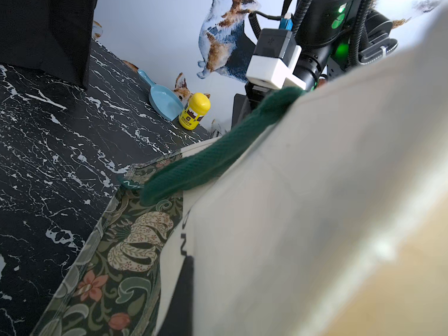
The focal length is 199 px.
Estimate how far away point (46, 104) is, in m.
0.456
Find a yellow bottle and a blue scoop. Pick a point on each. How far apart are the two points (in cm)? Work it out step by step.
Yellow bottle: at (194, 110), depth ≈ 66.4 cm
Blue scoop: at (165, 98), depth ≈ 74.3 cm
Difference in the image plane ≈ 12.6 cm
Depth difference = 74.3 − 66.4 = 7.9 cm
Total distance = √(difference in the image plane² + depth difference²) = √(12.6² + 7.9²) = 14.9 cm
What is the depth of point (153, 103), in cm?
67.2
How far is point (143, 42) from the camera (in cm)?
73.0
